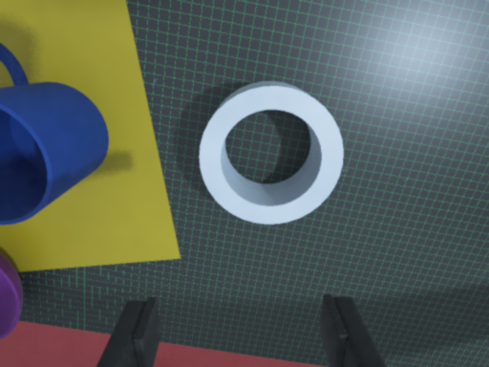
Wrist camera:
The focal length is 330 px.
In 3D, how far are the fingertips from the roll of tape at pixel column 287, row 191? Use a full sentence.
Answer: Measured at the fingertips, my distance to the roll of tape at pixel column 287, row 191 is 0.187 m.
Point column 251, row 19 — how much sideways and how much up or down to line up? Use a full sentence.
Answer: To aim the arm at point column 251, row 19, jog it 0.011 m to the right and 0.096 m up.
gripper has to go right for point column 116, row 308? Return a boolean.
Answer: False
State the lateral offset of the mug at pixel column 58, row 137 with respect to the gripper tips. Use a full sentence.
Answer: Compared with the fingertips, the mug at pixel column 58, row 137 sits off to the side by 0.120 m to the left.
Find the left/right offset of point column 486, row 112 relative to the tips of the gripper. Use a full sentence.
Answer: The side-to-side move that centers the gripper on point column 486, row 112 is 0.210 m to the right.
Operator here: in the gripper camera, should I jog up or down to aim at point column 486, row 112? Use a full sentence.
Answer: Per the wrist feed, pointing the jaws at point column 486, row 112 needs a move up.
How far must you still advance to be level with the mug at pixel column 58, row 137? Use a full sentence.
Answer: Projected onto the approach axis, the distance from the fingertips to the mug at pixel column 58, row 137 comes to 0.140 m.
